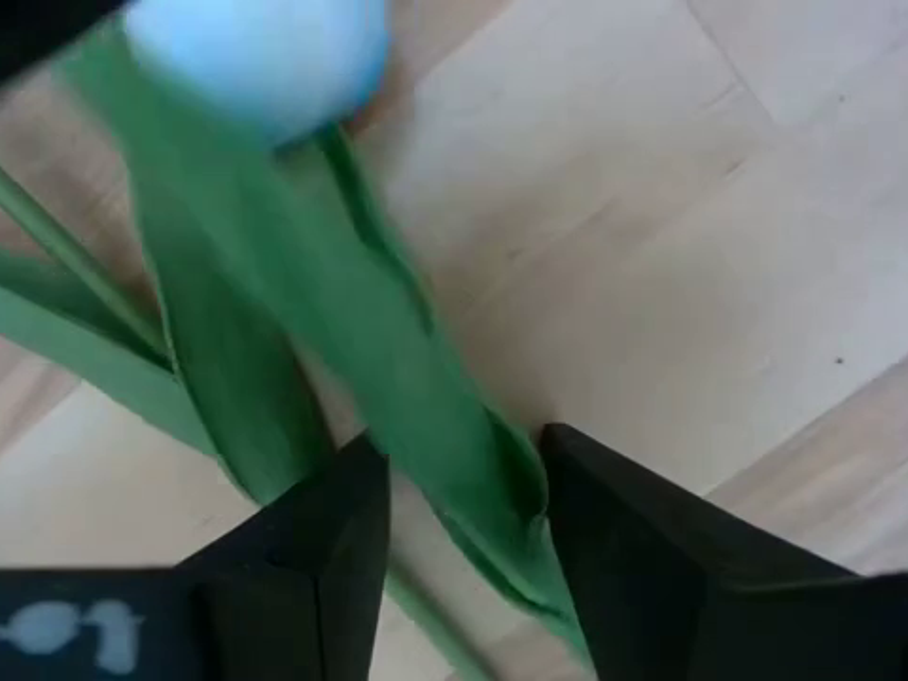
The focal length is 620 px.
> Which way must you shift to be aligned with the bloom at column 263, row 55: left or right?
Left.
